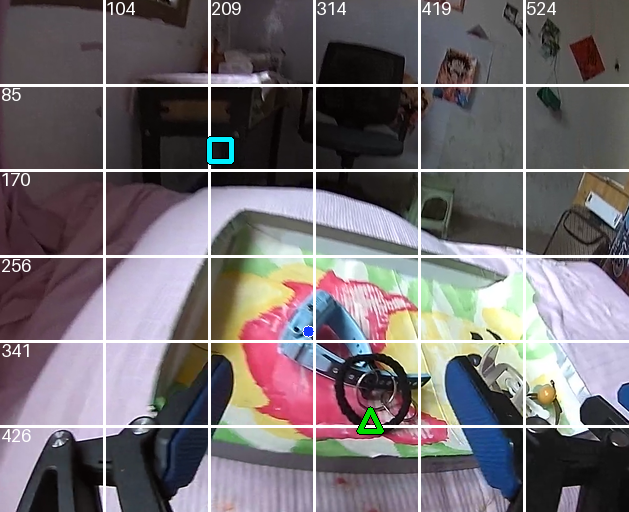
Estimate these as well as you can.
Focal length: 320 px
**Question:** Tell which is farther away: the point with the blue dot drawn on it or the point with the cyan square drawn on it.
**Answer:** The point with the cyan square drawn on it is the more distant one.

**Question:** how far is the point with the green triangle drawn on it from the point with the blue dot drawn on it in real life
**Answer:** Close to 0.071 metres.

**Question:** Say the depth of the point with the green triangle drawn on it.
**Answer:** The depth is 0.186 metres.

